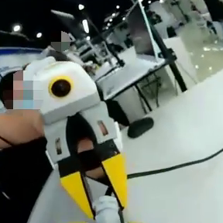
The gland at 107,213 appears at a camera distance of 10.4 centimetres.
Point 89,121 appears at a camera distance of 18.7 centimetres.
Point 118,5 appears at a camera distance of 464.7 centimetres.
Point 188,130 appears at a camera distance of 41.8 centimetres.
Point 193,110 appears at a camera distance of 47.6 centimetres.
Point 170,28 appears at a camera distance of 483.8 centimetres.
